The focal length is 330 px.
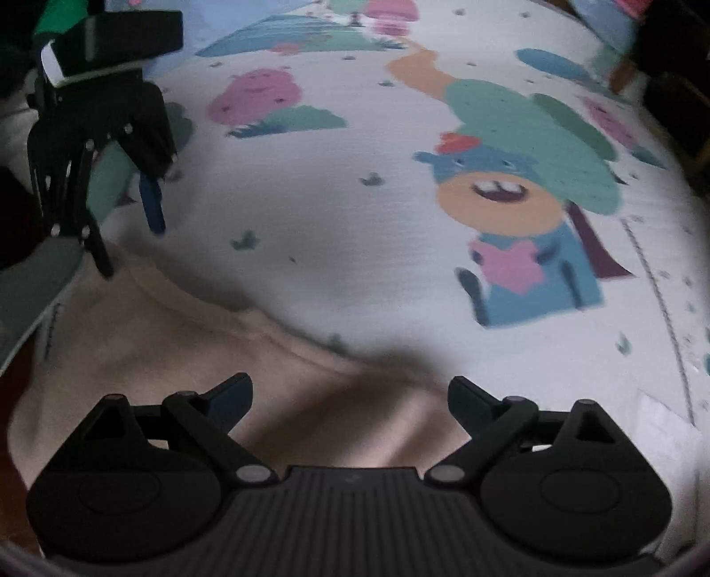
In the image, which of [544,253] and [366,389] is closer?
[366,389]

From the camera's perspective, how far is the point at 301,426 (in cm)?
22.1

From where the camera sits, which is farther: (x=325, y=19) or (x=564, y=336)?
(x=325, y=19)

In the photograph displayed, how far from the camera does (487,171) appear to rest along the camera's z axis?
1.206ft

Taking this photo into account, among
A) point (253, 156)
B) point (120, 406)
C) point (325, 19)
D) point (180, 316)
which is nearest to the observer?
point (120, 406)

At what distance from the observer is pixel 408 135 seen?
0.39m

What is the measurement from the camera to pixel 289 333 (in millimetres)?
268

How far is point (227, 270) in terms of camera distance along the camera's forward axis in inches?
11.61

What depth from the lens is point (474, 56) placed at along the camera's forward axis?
1.801 feet

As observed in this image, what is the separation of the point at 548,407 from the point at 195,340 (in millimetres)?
298

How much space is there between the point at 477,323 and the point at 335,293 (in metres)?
0.13

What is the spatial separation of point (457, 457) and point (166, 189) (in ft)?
1.35

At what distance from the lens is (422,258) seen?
30.7cm

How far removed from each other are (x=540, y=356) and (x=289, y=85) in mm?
517

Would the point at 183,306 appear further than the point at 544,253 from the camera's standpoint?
No

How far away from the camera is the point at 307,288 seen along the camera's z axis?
0.29 m

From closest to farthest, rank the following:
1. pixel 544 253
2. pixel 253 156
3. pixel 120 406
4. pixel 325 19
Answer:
1. pixel 120 406
2. pixel 544 253
3. pixel 253 156
4. pixel 325 19

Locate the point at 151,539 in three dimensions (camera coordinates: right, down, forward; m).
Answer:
(-0.031, 0.036, 0.034)

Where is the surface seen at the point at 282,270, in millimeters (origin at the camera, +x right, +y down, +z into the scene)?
(-63, -29, 296)

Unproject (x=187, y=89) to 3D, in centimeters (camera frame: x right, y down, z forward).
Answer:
(-29.8, -38.5, 45.1)

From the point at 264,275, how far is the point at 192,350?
4.11 inches

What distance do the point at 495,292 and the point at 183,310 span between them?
0.27 m

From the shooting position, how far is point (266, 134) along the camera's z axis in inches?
15.07
